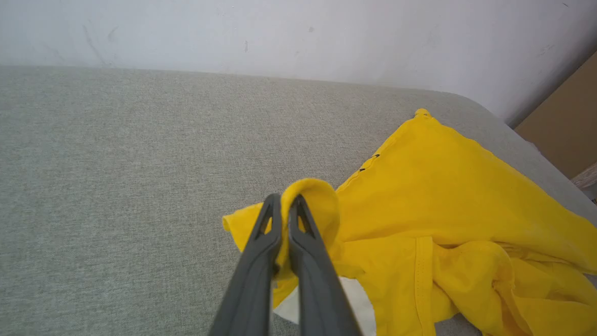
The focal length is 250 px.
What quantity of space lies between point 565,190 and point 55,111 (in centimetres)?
71.4

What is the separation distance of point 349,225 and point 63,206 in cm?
22.3

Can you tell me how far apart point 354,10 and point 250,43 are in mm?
218

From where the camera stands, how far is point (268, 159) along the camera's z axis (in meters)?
0.257

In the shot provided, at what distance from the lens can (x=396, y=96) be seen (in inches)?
18.28

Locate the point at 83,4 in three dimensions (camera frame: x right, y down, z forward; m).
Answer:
(-0.332, -0.253, 0.362)

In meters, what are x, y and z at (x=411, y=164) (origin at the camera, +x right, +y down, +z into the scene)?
(0.133, -0.004, 0.301)

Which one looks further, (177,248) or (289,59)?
(289,59)

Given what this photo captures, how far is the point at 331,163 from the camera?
0.277m

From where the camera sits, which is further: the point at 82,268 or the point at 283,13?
the point at 283,13

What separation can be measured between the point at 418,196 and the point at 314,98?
20.5cm

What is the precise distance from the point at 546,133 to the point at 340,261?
3.719 feet

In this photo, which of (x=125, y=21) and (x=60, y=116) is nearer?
(x=60, y=116)

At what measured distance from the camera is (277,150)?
26.9 cm

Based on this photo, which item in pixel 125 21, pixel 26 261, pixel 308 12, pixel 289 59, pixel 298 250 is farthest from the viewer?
pixel 289 59

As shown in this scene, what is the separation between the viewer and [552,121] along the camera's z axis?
0.869m

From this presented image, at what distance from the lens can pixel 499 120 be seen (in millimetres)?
537

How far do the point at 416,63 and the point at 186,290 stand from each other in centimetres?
69.7

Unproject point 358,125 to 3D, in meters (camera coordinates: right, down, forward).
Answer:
(0.083, -0.058, 0.348)

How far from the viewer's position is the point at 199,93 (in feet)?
1.062

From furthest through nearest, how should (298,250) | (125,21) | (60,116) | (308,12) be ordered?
(308,12), (125,21), (60,116), (298,250)

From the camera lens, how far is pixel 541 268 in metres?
0.238

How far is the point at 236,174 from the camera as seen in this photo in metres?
0.235
